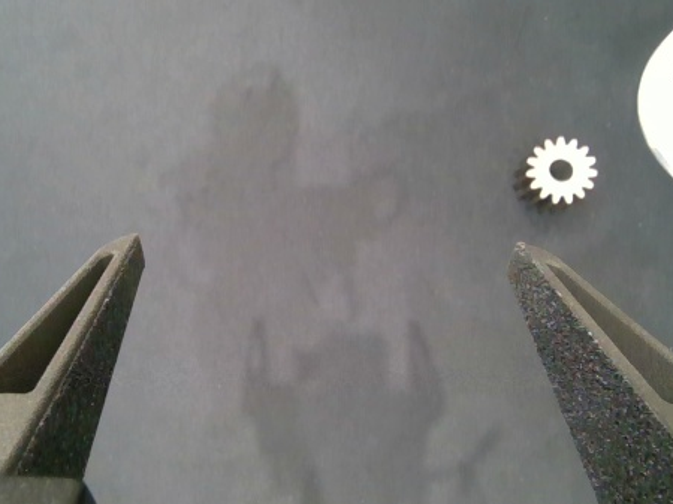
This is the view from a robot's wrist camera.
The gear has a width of 4.2 centimetres.
